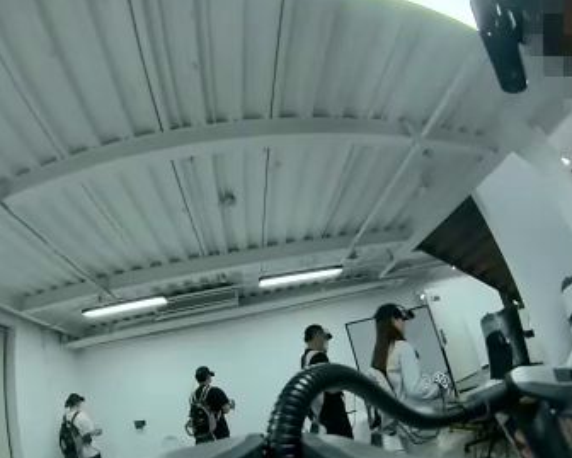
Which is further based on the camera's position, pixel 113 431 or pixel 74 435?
pixel 113 431

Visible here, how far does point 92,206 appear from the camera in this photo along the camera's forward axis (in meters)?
1.928

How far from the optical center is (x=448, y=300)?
457.0 cm

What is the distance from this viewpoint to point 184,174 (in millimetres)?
2014

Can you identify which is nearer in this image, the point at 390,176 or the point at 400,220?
the point at 390,176

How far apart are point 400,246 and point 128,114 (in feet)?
11.839

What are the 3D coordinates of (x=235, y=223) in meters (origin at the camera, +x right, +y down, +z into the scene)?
(-0.523, -0.063, 2.722)

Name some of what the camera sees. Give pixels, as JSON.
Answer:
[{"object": "hose", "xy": [283, 455]}]

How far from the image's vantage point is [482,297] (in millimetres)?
4702

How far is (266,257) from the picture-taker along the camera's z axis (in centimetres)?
312.9

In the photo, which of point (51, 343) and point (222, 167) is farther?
point (51, 343)

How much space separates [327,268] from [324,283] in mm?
1089

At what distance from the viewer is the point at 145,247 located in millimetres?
2587

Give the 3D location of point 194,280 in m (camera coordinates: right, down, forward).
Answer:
(-1.293, 0.679, 3.473)

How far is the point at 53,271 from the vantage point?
7.660 feet

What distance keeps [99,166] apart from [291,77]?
51.15 inches

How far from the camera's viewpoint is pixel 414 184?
281.6 centimetres

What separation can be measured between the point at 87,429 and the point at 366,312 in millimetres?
4807
